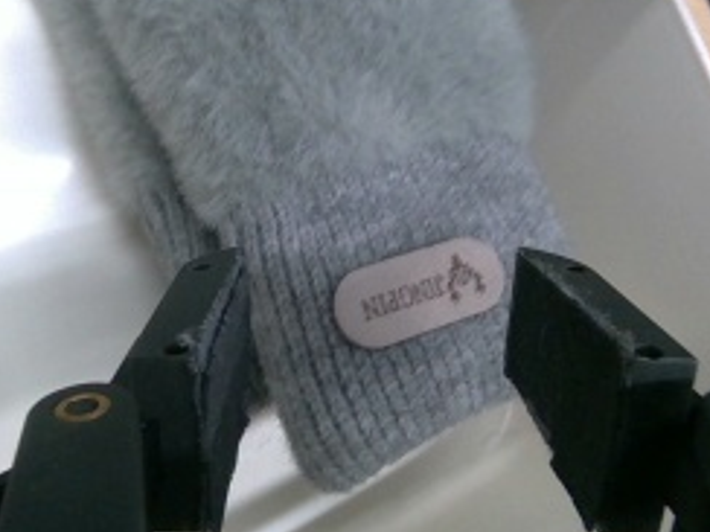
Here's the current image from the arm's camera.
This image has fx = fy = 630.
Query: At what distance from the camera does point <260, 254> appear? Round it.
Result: 14 centimetres.
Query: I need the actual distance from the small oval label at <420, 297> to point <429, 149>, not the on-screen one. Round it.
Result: 4 centimetres.
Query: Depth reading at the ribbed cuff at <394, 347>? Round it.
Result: 14 centimetres.
